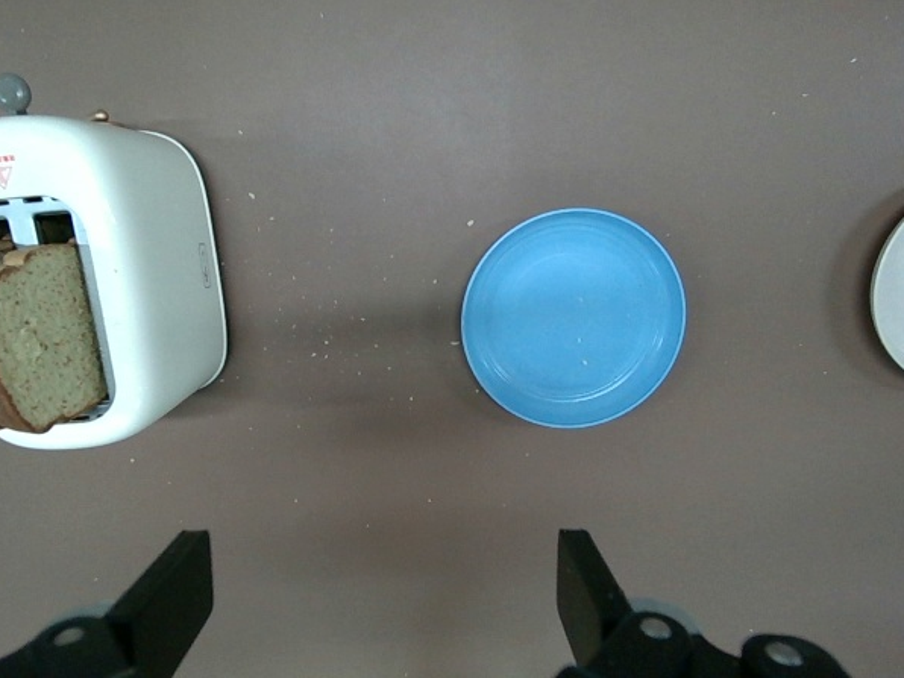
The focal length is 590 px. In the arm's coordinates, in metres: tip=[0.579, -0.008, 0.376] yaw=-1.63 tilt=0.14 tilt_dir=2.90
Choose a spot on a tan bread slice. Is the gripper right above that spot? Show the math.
Tan bread slice: at (29, 345)
Spot straight below the gripper: (423, 292)
Error right in the picture ≈ -0.223 m
Error up in the picture ≈ 0.011 m (measured parallel to the ground, though from here the point appears below the landing spot)
Picture right, in the arm's axes = (cos(yaw), sin(yaw)) = (cos(-1.63), sin(-1.63)) = (-0.059, -0.998)
Picture up, in the arm's axes = (-sin(yaw), cos(yaw)) = (0.998, -0.059)
Move = error right × picture right + error up × picture up = -0.223 × (-0.059, -0.998) + 0.011 × (0.998, -0.059) = (0.024, 0.222) m
New position = tip + move = (0.579, -0.008) + (0.024, 0.222) = (0.603, 0.214) m
Length of the move = √(0.024² + 0.222²) = 0.223 m
Lined up (within 0.02 m)? 0.223 ≥ 0.02, so no
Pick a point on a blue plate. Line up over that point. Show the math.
Blue plate: at (575, 299)
Spot straight below the gripper: (423, 292)
Error right in the picture ≈ 0.139 m
Error up in the picture ≈ -0.008 m
Picture right, in the arm's axes = (cos(yaw), sin(yaw)) = (cos(-1.63), sin(-1.63)) = (-0.059, -0.998)
Picture up, in the arm's axes = (-sin(yaw), cos(yaw)) = (0.998, -0.059)
Move = error right × picture right + error up × picture up = 0.139 × (-0.059, -0.998) + (-0.008) × (0.998, -0.059) = (-0.016, -0.138) m
New position = tip + move = (0.579, -0.008) + (-0.016, -0.138) = (0.563, -0.146) m
Length of the move = √((-0.016)² + (-0.138)²) = 0.139 m
Already lined up (within 0.02 m)? 0.139 ≥ 0.02, so no
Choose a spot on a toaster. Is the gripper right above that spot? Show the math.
Toaster: at (32, 178)
Spot straight below the gripper: (423, 292)
Error right in the picture ≈ -0.238 m
Error up in the picture ≈ 0.106 m
Picture right, in the arm's axes = (cos(yaw), sin(yaw)) = (cos(-1.63), sin(-1.63)) = (-0.059, -0.998)
Picture up, in the arm's axes = (-sin(yaw), cos(yaw)) = (0.998, -0.059)
Move = error right × picture right + error up × picture up = -0.238 × (-0.059, -0.998) + 0.106 × (0.998, -0.059) = (0.120, 0.231) m
New position = tip + move = (0.579, -0.008) + (0.120, 0.231) = (0.699, 0.223) m
Length of the move = √(0.120² + 0.231²) = 0.260 m
Lined up (within 0.02 m)? 0.260 ≥ 0.02, so no
